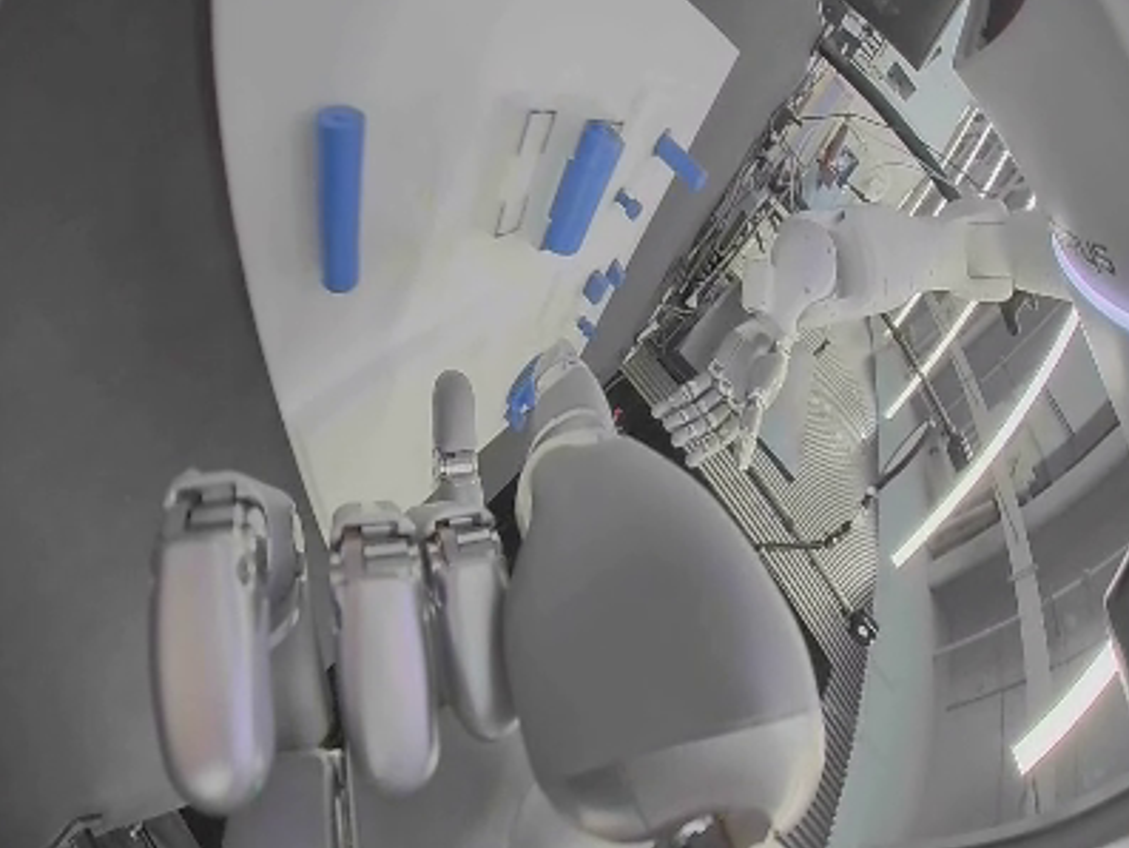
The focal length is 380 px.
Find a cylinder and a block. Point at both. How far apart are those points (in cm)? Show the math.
Cylinder: at (342, 197), depth ≈ 9.5 cm
Block: at (581, 186), depth ≈ 17.7 cm
Difference in the image plane ≈ 9.3 cm
Depth difference = 17.7 − 9.5 = 8.2 cm
Total distance = √(difference in the image plane² + depth difference²) = √(9.3² + 8.2²) = 12.4 cm
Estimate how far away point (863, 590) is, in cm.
174.3
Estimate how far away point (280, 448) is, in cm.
16.5
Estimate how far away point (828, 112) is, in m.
0.60
